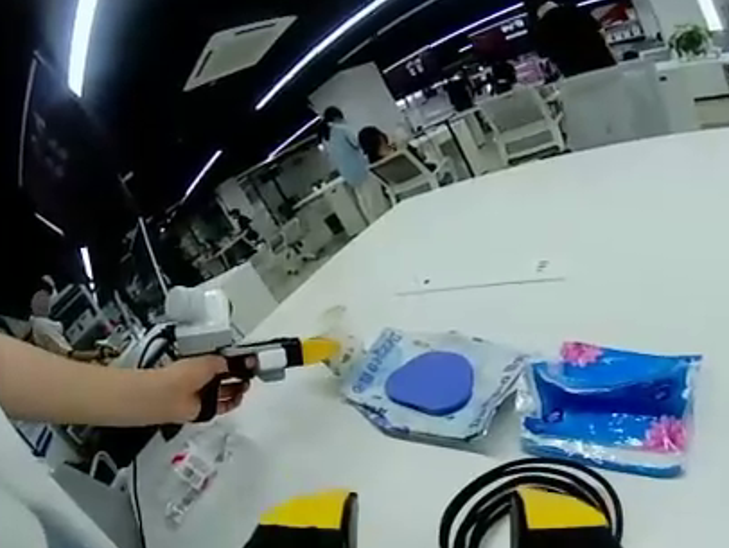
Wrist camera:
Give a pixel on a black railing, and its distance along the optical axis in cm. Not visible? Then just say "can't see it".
can't see it
What's farther from the viewpoint: the spot at pixel (232, 67) or the spot at pixel (685, 358)? Reply in plain English.
the spot at pixel (232, 67)
Say which is nearer to the lens: the spot at pixel (356, 317) or the spot at pixel (726, 265). Reply in plain English.
The spot at pixel (726, 265) is nearer the lens.
Give a pixel on a blue packet, and its distance along the optical axis in cm. Not visible? Then just say "can't see it".
(616, 412), 21.0 cm
